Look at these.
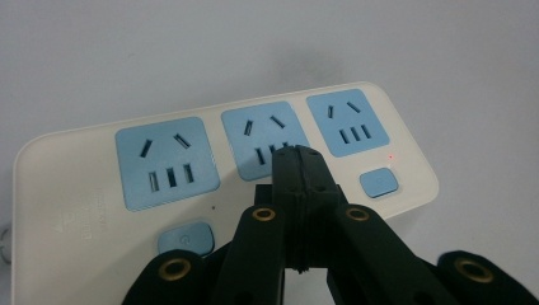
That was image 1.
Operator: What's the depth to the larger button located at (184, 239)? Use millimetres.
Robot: Its depth is about 96 millimeters.
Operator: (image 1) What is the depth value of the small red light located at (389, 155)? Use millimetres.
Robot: Depth: 130 millimeters.
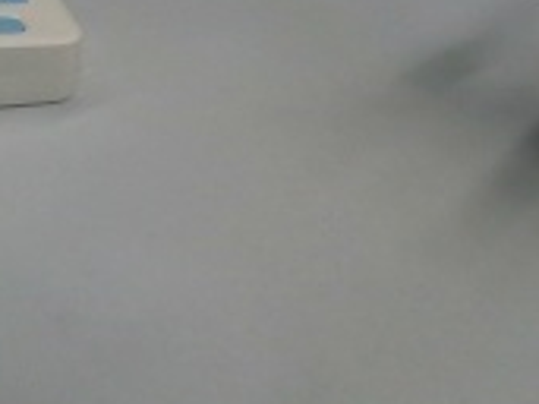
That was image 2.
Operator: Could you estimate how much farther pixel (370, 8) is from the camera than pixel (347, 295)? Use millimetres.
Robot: 202 millimeters behind.
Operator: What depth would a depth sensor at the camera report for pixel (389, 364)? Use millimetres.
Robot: Maybe 234 millimeters.
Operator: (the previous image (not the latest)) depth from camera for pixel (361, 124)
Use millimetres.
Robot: I'd say 135 millimeters.
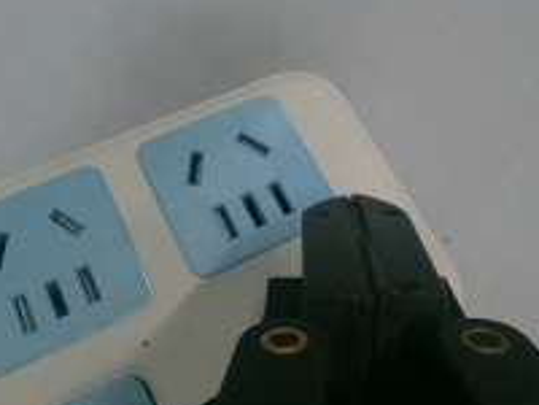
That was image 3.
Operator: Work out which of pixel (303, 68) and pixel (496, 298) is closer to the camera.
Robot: Pixel (496, 298) is closer to the camera.
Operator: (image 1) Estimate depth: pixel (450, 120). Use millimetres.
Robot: Maybe 195 millimeters.
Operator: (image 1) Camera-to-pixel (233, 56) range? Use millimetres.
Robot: Estimated at 179 millimeters.
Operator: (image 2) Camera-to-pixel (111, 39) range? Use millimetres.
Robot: 340 millimeters from the camera.
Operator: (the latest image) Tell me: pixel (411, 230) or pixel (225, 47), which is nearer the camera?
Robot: Pixel (411, 230) is nearer.
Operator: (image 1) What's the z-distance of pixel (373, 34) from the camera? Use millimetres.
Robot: It's 220 millimeters away.
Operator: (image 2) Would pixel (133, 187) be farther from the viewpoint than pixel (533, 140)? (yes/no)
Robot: no
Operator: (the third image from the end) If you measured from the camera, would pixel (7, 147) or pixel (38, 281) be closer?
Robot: Pixel (38, 281) is the nearer one.
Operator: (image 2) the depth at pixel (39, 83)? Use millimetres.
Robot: I'd estimate 269 millimeters.
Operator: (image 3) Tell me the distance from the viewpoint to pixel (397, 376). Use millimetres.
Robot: Pixel (397, 376) sits about 78 millimeters away.
